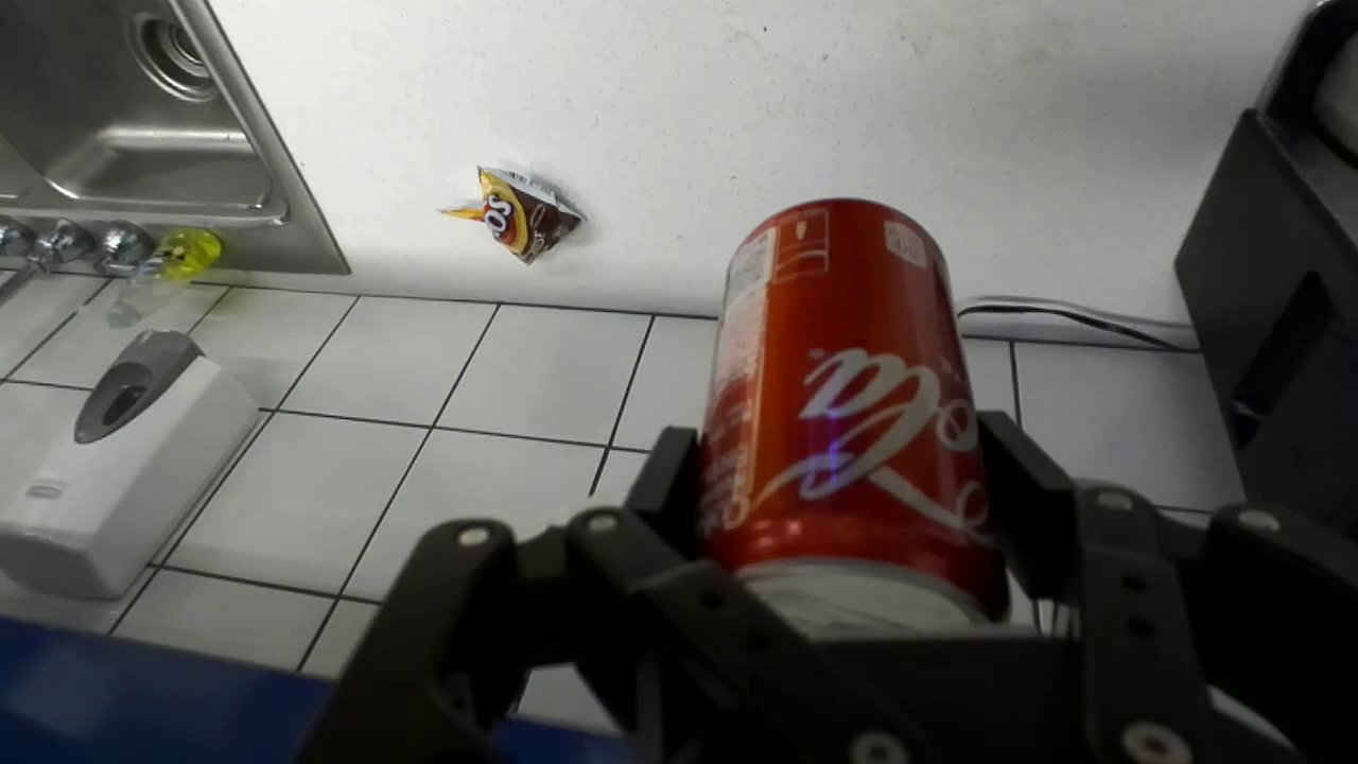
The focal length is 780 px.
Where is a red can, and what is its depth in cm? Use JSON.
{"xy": [841, 505], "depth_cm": 12.4}
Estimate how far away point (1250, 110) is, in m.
0.604
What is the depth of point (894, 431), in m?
0.135
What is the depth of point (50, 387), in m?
0.939
